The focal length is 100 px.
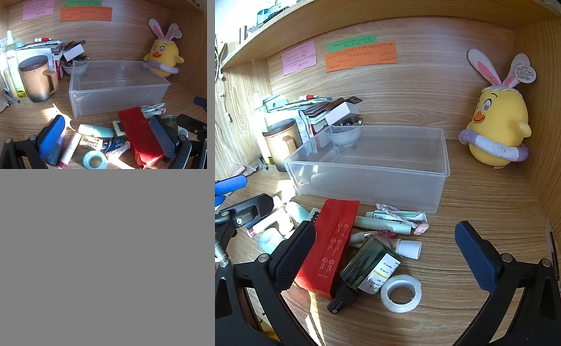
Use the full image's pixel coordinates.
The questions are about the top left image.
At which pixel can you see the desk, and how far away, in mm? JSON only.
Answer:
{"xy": [29, 112], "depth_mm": 221}

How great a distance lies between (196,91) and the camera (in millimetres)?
306

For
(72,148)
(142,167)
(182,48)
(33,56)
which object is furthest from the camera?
(182,48)

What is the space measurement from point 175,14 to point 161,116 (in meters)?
0.49

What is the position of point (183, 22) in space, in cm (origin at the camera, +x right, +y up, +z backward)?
(36.7, 29.4, -30.4)

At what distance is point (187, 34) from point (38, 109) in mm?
628

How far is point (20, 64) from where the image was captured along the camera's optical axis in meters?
0.20

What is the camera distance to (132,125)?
0.18 meters

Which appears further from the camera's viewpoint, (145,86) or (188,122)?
(145,86)

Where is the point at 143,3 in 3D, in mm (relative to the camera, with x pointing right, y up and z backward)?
(177, 372, -336)

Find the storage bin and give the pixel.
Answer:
(118, 85)

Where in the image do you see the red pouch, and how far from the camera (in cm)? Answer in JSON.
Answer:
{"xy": [139, 135], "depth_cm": 16.3}

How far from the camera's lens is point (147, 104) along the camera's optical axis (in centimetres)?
26.9

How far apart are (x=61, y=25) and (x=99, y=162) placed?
0.45 meters

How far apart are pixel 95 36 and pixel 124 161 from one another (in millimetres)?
425

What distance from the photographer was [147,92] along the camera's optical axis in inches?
9.30

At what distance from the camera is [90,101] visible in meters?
0.21

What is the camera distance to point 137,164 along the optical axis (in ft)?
0.45

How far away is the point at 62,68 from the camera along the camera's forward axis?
0.36m

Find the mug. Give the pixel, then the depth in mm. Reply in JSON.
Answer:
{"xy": [38, 80], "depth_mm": 221}

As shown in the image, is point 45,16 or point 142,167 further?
point 45,16
